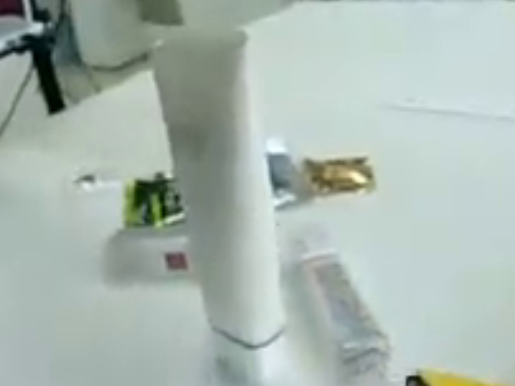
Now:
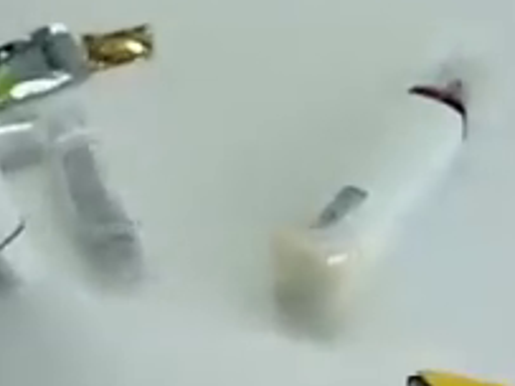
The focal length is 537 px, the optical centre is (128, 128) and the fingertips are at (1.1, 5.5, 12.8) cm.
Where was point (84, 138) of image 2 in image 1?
[334, 256]
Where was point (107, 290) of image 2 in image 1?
out of view
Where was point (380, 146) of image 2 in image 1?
out of view
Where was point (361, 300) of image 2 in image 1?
out of view
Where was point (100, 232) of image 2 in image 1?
[354, 345]
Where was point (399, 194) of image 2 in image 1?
out of view
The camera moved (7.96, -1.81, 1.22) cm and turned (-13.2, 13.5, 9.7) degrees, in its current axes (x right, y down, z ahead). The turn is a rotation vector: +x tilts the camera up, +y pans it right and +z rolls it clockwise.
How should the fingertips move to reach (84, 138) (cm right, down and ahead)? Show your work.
Same point in image 1: (334, 256)
Lens distortion: too large to triangulate
Depth: about 31.4 cm
Right of the camera = (x - centre x) * depth / focal length = (84 - 128) * 31.4 / 537 = -2.6 cm
Down from the camera = (y - centre y) * depth / focal length = (138 - 128) * 31.4 / 537 = 0.6 cm
Offset = (right, down, depth) - fingertips = (-2.6, 0.6, 31.4) - (1.1, 5.5, 12.8) = (-3.7, -4.9, 18.6) cm
Is that point where the fingertips would close? no
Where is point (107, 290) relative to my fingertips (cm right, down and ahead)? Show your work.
Same point in image 1: out of view, so can't triangulate
Depth: about 26.0 cm
Right of the camera: about -1.1 cm
Down from the camera: about 8.1 cm
Offset = (right, down, depth) - fingertips = (-1.1, 8.1, 26.0) - (1.1, 5.5, 12.8) = (-2.2, 2.6, 13.2) cm
Is that point where the fingertips would close? no
